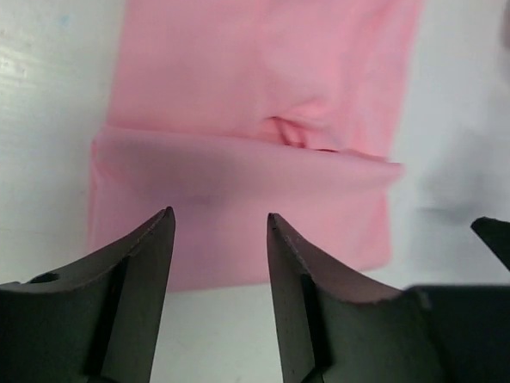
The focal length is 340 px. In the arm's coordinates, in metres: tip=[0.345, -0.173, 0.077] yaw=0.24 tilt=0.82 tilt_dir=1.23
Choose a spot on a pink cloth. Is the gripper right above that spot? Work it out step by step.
Pink cloth: pixel (245, 64)
Spot straight below the gripper: (165, 183)
Offset right in the image ≈ 0.056 m
Offset up in the image ≈ 0.076 m
Image right, in the arm's axes = (cos(yaw), sin(yaw)) = (cos(0.24), sin(0.24)) = (0.971, 0.238)
Image up, in the arm's axes = (-sin(yaw), cos(yaw)) = (-0.238, 0.971)
Move = offset right · image right + offset up · image up = 0.056 · (0.971, 0.238) + 0.076 · (-0.238, 0.971) = (0.036, 0.087) m
Target = tip + move = (0.345, -0.173) + (0.036, 0.087) = (0.381, -0.086) m
Distance to move = √(0.036² + 0.087²) = 0.094 m
Lined up (within 0.02 m)? 0.094 ≥ 0.02, so no
